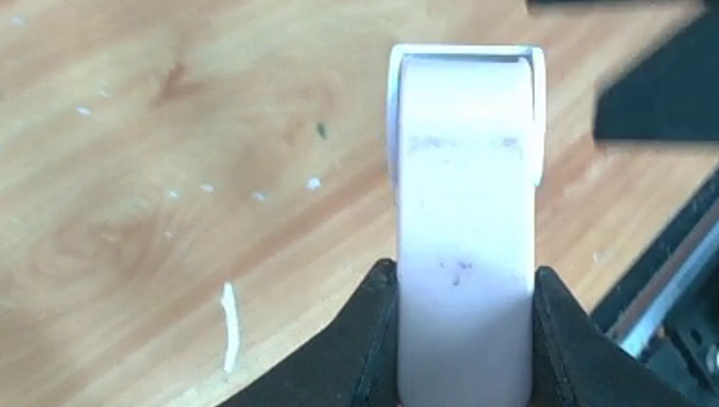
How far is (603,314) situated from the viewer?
1.398ft

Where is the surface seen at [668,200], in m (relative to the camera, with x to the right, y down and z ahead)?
(0.184, -0.001, 0.469)

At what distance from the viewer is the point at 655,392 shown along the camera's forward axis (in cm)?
8.6

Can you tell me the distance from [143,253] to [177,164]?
0.038 metres

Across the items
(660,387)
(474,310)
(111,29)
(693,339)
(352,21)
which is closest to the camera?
(660,387)

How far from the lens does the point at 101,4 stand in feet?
1.116

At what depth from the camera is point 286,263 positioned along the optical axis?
35.0 cm

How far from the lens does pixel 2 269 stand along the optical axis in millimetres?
303

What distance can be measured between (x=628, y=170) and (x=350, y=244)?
187 mm

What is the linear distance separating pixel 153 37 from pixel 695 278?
0.320m

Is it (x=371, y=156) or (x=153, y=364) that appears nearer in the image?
(x=153, y=364)

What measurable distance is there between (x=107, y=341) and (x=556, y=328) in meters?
0.237

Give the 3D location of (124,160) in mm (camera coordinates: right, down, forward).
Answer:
(-89, -17, 330)

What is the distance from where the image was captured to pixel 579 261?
425 millimetres

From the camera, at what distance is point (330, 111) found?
37.7 centimetres

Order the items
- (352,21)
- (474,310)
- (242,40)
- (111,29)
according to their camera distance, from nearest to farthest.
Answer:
1. (474,310)
2. (111,29)
3. (242,40)
4. (352,21)

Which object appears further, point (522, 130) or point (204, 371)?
point (204, 371)

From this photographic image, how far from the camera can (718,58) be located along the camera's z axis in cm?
14.4

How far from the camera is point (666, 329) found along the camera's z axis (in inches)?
17.41

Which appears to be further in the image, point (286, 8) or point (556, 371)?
point (286, 8)

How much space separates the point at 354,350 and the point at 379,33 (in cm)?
31.4

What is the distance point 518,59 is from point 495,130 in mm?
13

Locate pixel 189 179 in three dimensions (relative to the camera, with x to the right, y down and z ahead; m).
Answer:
(-0.066, -0.010, 0.340)
